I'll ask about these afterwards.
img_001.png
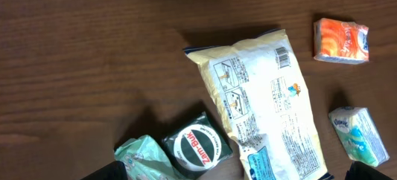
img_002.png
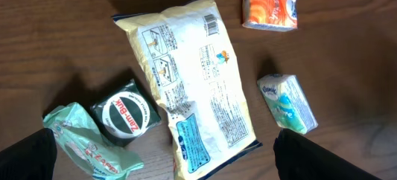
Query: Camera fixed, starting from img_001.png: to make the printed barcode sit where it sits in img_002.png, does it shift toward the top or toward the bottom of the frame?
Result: toward the top
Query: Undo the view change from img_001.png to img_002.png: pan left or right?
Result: left
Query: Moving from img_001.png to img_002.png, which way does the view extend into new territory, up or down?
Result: down
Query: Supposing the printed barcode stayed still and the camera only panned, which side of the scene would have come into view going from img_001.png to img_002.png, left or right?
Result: right
